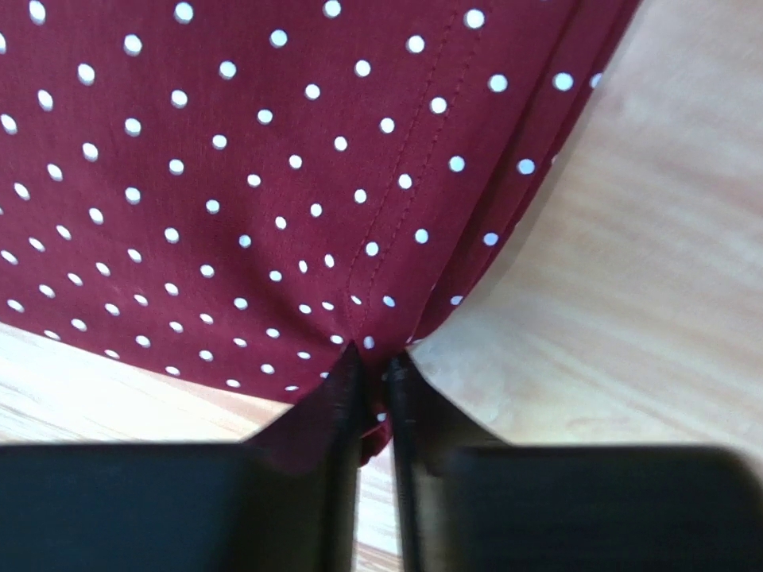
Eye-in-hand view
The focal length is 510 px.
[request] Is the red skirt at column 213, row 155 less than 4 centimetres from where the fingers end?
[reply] nope
